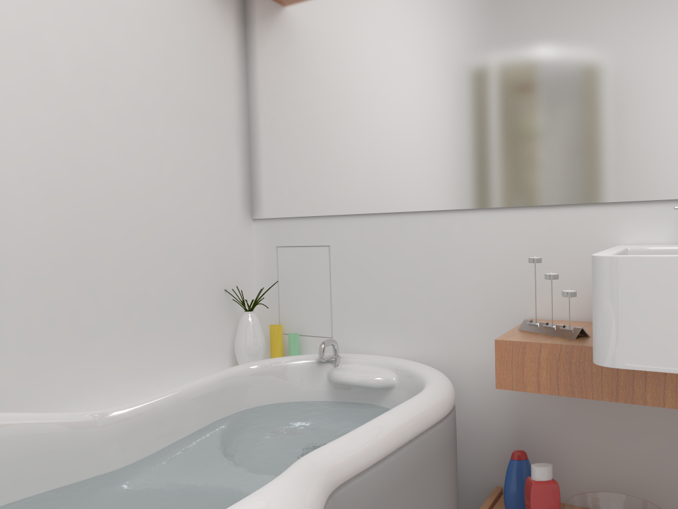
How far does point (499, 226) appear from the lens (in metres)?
1.78

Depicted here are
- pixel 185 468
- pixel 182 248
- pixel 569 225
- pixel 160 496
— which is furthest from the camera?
pixel 182 248

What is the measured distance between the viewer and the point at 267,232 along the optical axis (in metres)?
2.24

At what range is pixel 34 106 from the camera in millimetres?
1513

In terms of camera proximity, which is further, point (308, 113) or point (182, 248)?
point (308, 113)

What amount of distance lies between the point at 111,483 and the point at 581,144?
149 centimetres

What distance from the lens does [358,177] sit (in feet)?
6.61

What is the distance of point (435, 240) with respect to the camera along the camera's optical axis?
1891 millimetres

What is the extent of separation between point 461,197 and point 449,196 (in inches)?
1.4

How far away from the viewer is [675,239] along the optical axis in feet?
5.07

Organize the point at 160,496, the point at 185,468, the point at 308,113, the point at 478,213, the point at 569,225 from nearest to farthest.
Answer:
the point at 160,496 → the point at 185,468 → the point at 569,225 → the point at 478,213 → the point at 308,113

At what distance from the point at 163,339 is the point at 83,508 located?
2.36ft

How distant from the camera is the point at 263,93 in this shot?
2206mm

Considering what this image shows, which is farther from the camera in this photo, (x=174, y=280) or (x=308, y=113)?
(x=308, y=113)

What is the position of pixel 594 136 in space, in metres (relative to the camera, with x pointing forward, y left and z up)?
(1.63, -0.71, 0.33)

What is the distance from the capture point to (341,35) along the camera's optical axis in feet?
6.63

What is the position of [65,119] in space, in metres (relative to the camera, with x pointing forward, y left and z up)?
(1.59, 0.74, 0.36)

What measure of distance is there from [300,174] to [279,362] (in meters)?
0.68

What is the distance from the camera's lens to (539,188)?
67.3 inches

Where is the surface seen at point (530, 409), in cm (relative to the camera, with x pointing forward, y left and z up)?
(176, -57, -47)

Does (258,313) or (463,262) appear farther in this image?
(258,313)

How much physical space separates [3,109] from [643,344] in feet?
5.03

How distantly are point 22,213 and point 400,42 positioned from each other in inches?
48.6
